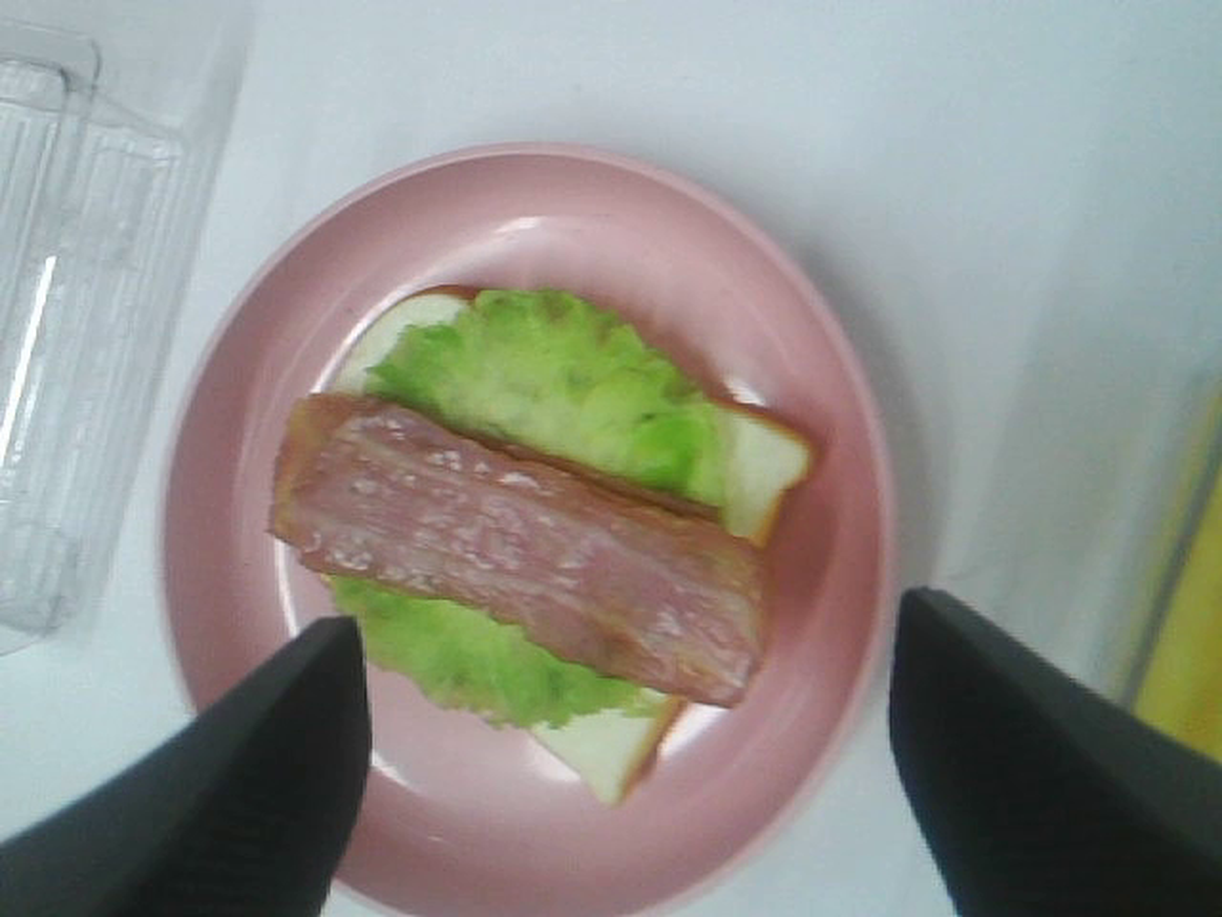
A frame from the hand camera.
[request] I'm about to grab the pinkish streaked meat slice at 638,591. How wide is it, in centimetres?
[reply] around 4.3 centimetres
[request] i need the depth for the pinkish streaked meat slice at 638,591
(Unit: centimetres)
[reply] around 23.5 centimetres
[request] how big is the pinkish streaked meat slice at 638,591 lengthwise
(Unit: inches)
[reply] around 5.4 inches
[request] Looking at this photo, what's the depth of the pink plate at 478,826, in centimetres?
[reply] around 27.1 centimetres
